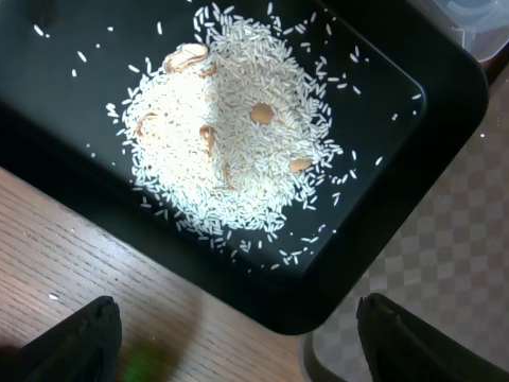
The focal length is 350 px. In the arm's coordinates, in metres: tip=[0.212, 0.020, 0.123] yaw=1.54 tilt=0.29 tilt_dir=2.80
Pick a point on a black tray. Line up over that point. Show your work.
Black tray: at (25, 91)
Going straight down, the gripper lands at: (217, 208)
Offset right in the image ≈ -0.113 m
Offset up in the image ≈ 0.072 m
Image right, in the arm's axes = (cos(yaw), sin(yaw)) = (cos(1.54), sin(1.54)) = (0.031, 1.000)
Image up, in the arm's axes = (-sin(yaw), cos(yaw)) = (-1.000, 0.031)
Move = offset right × image right + offset up × image up = -0.113 × (0.031, 1.000) + 0.072 × (-1.000, 0.031) = (-0.076, -0.111) m
New position = tip + move = (0.212, 0.020) + (-0.076, -0.111) = (0.136, -0.091) m
Distance to move = √((-0.076)² + (-0.111)²) = 0.135 m
Lined up to begin with (within 0.02 m)? 0.135 ≥ 0.02, so no
